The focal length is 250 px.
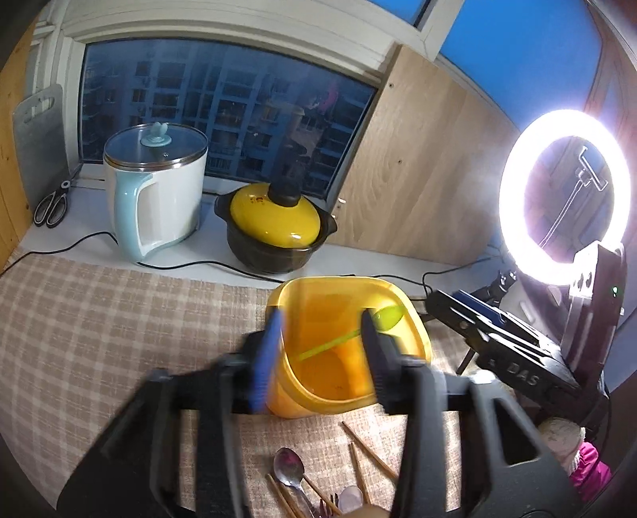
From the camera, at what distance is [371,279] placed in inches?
9.54

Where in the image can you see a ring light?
(565, 191)

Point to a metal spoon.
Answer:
(290, 466)

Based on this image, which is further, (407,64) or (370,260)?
(370,260)

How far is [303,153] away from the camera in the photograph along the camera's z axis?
1.595 feet

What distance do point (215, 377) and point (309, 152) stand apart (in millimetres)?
489

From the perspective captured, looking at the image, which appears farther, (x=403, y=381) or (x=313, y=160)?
(x=313, y=160)

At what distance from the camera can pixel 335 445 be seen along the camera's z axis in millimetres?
222

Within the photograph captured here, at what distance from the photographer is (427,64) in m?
0.302

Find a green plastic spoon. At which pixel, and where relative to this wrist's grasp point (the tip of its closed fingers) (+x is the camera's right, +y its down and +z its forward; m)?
(350, 334), offset (0.034, 0.054, 0.120)

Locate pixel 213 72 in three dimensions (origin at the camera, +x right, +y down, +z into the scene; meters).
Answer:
(-0.191, -0.325, 0.326)

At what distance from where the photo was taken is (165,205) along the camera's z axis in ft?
0.904

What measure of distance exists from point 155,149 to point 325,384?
0.381 meters

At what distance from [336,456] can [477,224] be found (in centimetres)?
63.4

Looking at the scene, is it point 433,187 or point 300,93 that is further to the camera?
point 433,187

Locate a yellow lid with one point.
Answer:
[274,227]

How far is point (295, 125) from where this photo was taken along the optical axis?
0.439m

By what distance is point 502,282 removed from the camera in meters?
0.296

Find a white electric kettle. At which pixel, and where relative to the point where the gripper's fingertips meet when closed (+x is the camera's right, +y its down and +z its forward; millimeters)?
[155, 195], offset (-206, -106, 123)

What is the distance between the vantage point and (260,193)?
353 millimetres

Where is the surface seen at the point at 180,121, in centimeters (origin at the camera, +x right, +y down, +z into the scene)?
(-27.3, -25.5, 37.5)

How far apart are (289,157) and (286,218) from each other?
8.30 inches

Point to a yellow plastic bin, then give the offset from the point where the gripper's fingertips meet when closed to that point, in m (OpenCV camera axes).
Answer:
[402, 303], offset (0.086, 0.018, 0.108)
